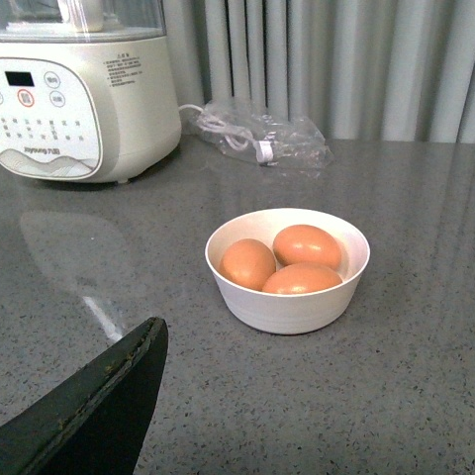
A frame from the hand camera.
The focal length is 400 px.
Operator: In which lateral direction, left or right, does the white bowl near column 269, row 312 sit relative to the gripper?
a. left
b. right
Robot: a
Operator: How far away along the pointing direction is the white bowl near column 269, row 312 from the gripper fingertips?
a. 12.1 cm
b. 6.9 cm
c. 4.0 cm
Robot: a
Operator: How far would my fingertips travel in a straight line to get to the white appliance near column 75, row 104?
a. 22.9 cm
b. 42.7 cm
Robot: b
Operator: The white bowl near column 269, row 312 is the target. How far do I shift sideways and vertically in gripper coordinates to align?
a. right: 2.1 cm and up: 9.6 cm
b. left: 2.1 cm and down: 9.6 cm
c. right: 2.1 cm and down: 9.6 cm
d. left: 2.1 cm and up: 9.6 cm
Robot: b
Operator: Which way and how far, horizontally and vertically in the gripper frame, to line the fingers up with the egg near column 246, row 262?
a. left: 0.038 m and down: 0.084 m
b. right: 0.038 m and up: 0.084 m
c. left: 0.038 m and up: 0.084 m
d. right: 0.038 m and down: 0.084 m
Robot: a
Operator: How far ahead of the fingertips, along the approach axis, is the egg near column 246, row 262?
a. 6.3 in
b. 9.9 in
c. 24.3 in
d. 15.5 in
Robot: a
